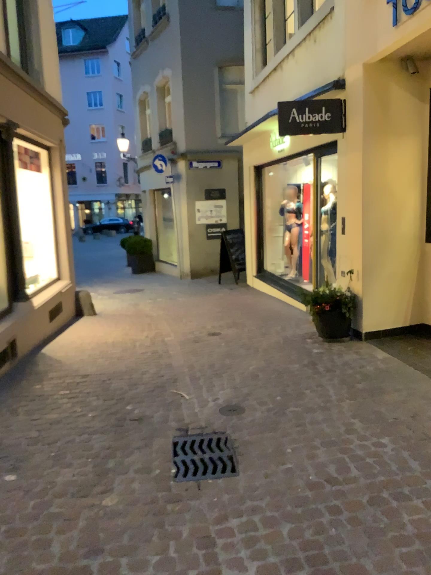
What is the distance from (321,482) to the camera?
8.20 feet

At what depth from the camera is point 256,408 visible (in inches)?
140

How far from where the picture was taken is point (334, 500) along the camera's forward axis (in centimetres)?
233

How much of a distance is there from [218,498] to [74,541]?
0.71 m

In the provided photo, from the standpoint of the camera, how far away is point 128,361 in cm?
488

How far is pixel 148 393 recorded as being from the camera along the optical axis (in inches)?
157

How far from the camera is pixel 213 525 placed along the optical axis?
220 cm

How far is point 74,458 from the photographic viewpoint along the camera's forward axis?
2.87 meters

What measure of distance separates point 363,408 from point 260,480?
1155 millimetres

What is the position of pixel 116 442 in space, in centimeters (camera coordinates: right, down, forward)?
(-63, 103, 308)

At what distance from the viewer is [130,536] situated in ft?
6.98

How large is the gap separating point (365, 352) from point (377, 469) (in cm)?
222

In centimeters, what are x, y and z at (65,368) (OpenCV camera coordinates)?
(-146, 85, 468)

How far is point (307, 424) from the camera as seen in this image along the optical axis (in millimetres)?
3221

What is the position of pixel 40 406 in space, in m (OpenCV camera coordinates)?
(-1.34, 0.97, 3.71)

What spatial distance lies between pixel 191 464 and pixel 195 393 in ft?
3.79
